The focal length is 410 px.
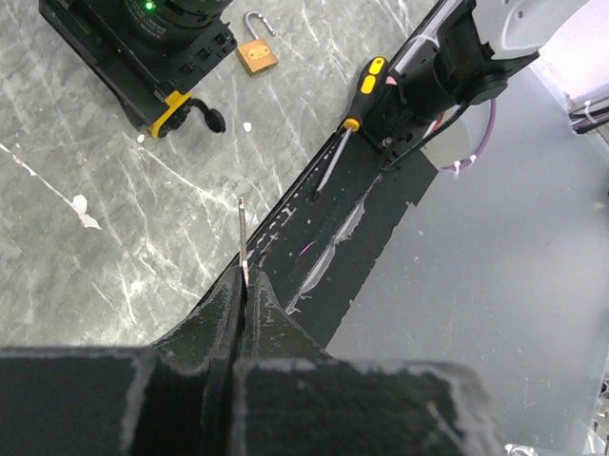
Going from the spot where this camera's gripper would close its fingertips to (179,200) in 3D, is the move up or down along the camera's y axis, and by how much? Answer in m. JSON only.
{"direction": "up", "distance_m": 0.043}

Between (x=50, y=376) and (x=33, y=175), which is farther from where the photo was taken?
(x=33, y=175)

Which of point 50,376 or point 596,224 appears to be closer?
point 50,376

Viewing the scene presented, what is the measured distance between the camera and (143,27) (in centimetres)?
24.4

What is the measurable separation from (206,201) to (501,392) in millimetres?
411

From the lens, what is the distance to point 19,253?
0.955ft

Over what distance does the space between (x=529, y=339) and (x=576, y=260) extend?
0.551 feet

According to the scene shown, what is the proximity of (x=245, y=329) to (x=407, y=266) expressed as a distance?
1.311ft

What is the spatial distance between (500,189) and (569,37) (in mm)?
282

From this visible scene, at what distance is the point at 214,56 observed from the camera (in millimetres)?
300

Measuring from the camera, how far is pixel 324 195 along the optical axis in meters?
0.438

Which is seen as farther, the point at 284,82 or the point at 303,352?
the point at 284,82

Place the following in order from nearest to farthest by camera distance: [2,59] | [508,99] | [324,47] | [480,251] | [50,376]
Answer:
[50,376] < [2,59] < [324,47] < [480,251] < [508,99]

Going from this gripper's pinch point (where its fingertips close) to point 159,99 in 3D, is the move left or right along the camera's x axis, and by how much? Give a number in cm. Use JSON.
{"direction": "left", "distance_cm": 8.3}

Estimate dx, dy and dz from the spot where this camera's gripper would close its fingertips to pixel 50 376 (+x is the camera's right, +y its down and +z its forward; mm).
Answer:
(0, -6, -117)

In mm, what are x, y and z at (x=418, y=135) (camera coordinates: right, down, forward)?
(136, -112, 511)

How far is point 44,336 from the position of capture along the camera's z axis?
28.8cm

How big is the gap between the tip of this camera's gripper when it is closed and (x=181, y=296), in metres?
0.219

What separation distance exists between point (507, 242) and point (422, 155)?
171 millimetres

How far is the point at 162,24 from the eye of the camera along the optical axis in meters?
0.237

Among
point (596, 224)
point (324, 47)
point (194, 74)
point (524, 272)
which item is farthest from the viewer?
point (596, 224)

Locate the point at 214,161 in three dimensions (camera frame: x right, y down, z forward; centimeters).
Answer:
(-8.6, -6.4, 38.6)

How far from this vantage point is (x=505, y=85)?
418 mm

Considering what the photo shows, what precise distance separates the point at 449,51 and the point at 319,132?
0.496 feet

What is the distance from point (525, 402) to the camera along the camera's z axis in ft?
1.702

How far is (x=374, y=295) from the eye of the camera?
1.446 ft

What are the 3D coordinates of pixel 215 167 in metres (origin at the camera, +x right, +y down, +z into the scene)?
(-0.085, -0.057, 0.385)
